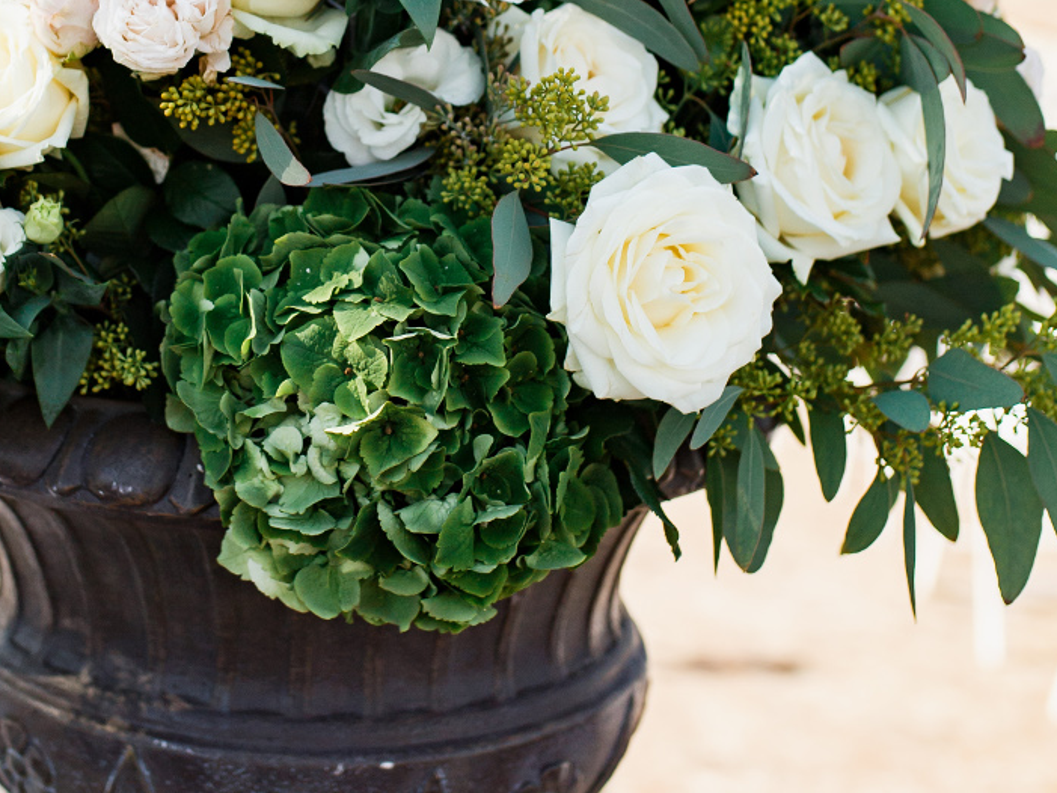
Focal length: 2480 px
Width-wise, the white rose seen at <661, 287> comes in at 3.6 inches.
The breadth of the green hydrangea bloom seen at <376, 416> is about 7.7 inches.
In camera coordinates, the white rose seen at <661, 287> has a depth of 39.8 inches.
